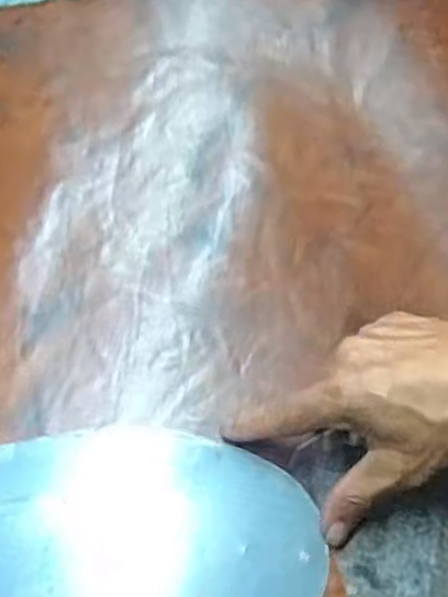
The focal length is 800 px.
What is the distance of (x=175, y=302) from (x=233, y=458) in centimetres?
10.5

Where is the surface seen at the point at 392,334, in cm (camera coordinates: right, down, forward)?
(8.9, 1.9, 41.9)

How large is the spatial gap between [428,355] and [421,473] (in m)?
0.059

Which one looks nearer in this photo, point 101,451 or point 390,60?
point 101,451

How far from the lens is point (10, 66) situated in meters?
0.613

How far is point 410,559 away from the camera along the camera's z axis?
0.431 meters

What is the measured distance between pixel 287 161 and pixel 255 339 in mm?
139

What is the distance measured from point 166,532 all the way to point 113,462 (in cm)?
4.9

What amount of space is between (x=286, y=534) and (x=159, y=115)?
30.9cm

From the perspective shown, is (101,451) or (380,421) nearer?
(380,421)

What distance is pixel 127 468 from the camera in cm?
45.9

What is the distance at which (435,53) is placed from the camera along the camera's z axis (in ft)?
1.935

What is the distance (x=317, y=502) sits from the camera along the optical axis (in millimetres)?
444

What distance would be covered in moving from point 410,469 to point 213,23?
0.395 metres

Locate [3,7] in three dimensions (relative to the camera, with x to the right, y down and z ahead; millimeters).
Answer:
(-181, -239, 654)

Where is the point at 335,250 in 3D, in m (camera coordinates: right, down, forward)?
(0.073, -0.031, 0.522)

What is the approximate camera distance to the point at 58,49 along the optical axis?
2.035 feet

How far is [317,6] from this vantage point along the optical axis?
0.624m

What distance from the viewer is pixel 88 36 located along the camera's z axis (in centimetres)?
62.6

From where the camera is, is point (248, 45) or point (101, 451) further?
point (248, 45)

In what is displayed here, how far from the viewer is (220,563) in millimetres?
435

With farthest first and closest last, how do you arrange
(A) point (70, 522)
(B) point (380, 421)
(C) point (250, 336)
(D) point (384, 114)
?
(D) point (384, 114), (C) point (250, 336), (A) point (70, 522), (B) point (380, 421)

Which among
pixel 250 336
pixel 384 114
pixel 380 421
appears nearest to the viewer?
pixel 380 421
